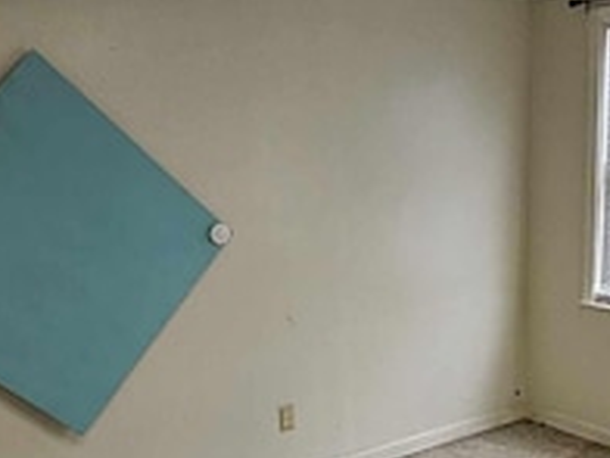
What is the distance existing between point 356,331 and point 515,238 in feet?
3.55

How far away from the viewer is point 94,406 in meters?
3.04

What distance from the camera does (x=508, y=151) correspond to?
407 cm

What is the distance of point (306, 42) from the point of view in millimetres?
3391

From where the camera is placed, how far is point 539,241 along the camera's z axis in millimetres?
4139

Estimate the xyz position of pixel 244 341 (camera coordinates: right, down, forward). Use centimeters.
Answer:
(-23, 47, 337)

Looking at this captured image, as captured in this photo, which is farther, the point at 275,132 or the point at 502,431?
the point at 502,431

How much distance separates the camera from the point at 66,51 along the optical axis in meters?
2.90

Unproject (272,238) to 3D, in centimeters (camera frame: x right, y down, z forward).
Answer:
(-12, 4, 340)

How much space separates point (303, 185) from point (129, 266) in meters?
0.81

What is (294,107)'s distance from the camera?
11.1ft

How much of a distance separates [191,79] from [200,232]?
58 centimetres

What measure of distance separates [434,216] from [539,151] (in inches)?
28.2

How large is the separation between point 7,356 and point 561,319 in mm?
2616

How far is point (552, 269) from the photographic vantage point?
4.08 meters

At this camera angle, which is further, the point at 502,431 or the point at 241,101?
the point at 502,431

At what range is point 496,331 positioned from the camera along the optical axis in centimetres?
417

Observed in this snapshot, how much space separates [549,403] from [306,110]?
2.06m

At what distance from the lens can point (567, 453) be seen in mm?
3801

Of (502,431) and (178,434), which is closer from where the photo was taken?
(178,434)

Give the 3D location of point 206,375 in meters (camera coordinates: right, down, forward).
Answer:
(-0.38, 0.59, 3.30)
